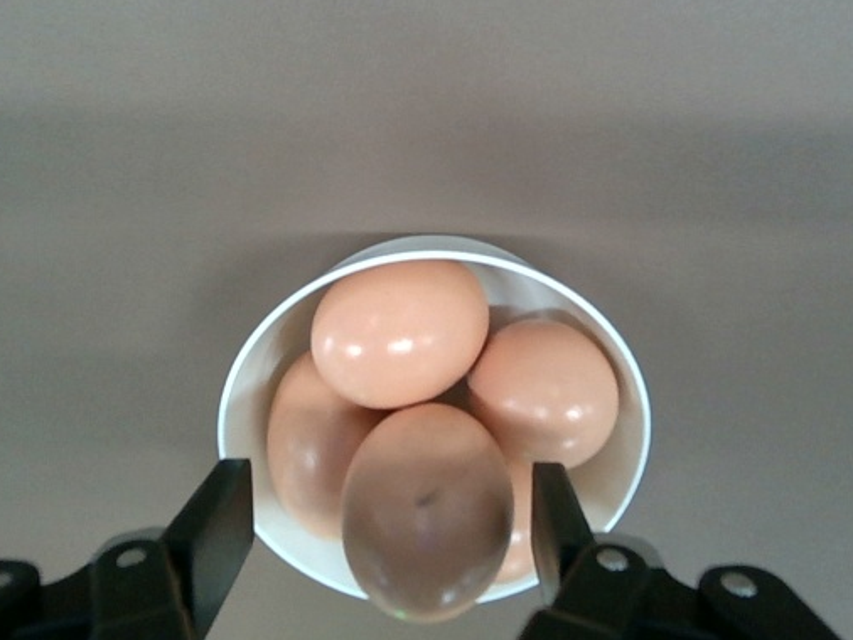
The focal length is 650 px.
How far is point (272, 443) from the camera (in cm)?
19.0
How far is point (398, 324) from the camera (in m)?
0.168
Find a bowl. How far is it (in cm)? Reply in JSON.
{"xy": [523, 292], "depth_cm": 19.5}
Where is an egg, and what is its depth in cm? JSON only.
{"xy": [429, 492], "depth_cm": 14.5}
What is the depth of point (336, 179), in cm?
19.9
